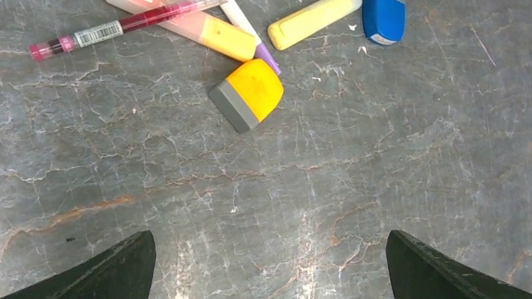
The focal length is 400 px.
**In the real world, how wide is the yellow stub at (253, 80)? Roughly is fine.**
42 mm

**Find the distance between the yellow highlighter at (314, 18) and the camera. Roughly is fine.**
360 mm

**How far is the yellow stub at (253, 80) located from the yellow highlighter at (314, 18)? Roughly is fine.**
95 mm

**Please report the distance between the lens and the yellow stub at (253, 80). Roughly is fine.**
318 mm

